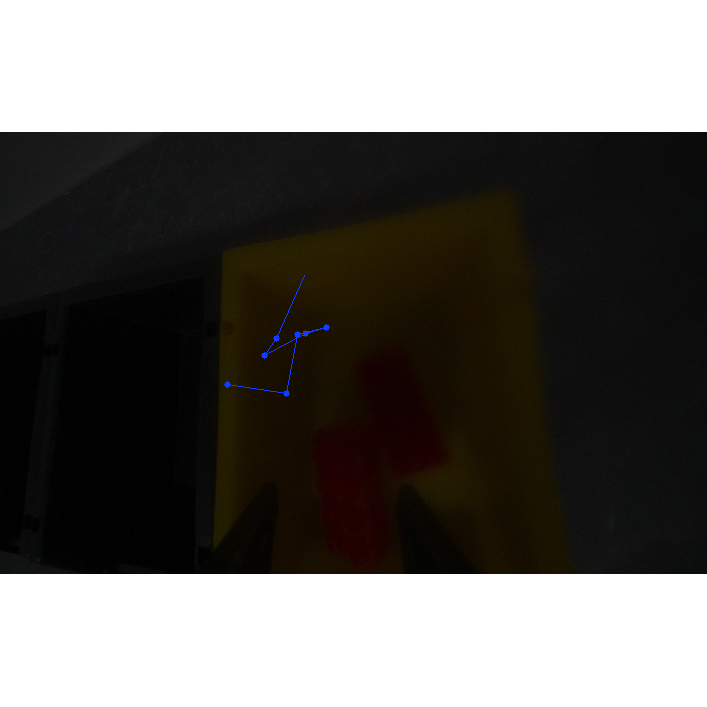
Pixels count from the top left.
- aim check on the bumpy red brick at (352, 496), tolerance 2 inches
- yes
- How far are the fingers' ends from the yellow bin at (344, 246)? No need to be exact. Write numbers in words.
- four inches
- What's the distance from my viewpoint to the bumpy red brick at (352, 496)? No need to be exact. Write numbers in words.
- five inches
